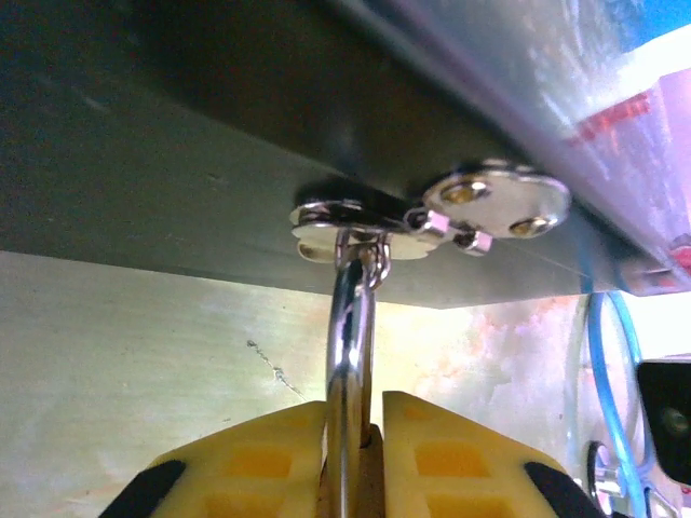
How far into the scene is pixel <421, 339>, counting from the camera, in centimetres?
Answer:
16.5cm or so.
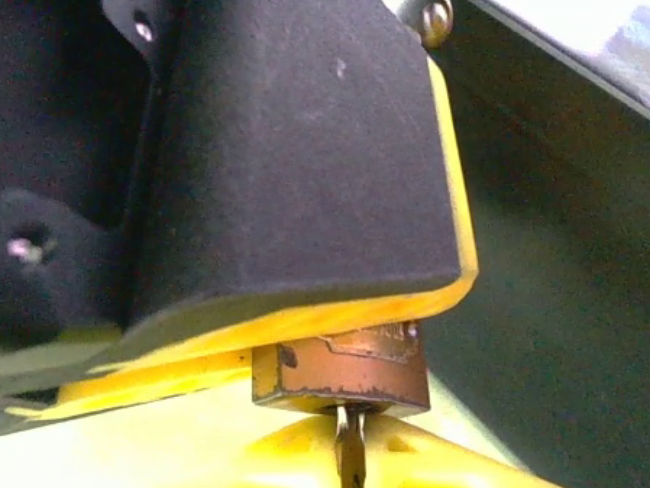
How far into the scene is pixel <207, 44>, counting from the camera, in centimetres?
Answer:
4.9cm or so.
